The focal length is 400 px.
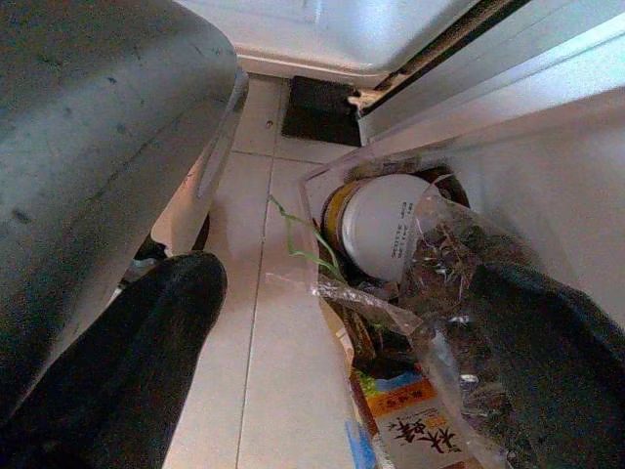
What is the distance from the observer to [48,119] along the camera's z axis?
2.83 inches

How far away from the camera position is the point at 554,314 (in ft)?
0.234

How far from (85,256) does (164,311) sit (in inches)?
0.91

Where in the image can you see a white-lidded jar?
(386,224)

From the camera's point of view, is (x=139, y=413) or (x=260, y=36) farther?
(x=260, y=36)

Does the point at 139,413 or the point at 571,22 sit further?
the point at 571,22

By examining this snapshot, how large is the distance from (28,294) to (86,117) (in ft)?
0.115

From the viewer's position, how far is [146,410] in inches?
2.55

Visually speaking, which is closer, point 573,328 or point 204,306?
point 573,328

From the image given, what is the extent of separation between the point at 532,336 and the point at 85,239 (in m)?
0.091

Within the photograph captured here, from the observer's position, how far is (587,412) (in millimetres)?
64

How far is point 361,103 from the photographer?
45.1 centimetres

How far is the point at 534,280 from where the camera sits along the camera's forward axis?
82 millimetres

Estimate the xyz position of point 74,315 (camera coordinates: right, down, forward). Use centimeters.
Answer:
(-4.8, 1.7, 7.9)

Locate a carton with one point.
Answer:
(416, 430)

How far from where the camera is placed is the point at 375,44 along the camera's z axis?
38.4 cm

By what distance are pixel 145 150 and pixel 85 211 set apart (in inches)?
0.89

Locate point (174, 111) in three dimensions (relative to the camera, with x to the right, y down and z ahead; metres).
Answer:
(-0.037, -0.031, 0.105)

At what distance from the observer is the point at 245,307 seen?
1.829ft

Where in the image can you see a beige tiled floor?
(254, 323)
